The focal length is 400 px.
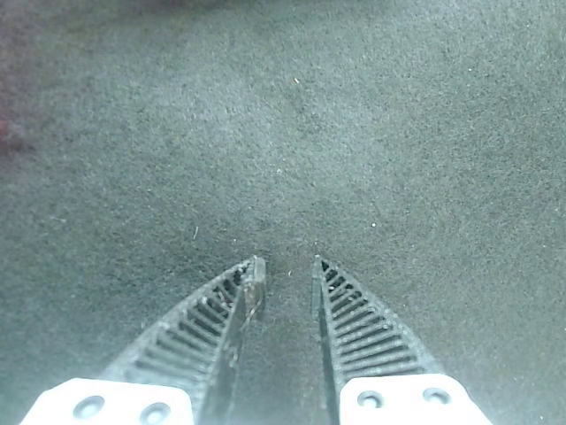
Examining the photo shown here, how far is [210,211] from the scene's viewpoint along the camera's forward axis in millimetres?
140

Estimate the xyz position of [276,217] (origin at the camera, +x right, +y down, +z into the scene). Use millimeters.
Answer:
(-1, 4, 143)

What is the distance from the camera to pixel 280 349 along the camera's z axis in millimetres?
135

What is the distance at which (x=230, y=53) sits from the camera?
151 millimetres

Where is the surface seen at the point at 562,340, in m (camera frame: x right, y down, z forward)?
(0.106, 0.050, 0.149)

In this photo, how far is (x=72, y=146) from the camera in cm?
13.8

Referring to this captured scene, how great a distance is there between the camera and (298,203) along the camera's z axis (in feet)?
0.47

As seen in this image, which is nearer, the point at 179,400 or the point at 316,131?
the point at 179,400

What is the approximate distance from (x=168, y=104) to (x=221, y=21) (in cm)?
3.9

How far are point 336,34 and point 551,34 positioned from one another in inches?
3.78

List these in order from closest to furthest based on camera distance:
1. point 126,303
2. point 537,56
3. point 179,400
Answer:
1. point 179,400
2. point 126,303
3. point 537,56

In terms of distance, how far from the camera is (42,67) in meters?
0.14

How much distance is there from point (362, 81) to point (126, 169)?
0.308 feet

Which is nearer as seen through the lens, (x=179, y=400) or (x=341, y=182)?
(x=179, y=400)

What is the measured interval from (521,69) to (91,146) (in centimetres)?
17.1

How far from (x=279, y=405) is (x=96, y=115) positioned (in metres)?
0.12

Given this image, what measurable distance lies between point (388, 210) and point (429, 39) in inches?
2.90

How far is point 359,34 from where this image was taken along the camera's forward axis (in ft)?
0.53

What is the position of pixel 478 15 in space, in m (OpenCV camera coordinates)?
(0.084, -0.080, 0.169)

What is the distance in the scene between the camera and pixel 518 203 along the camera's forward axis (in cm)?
15.7

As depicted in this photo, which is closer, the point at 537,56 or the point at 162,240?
the point at 162,240

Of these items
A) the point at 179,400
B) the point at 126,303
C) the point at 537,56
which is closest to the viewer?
the point at 179,400

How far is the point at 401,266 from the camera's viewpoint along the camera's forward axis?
146 millimetres
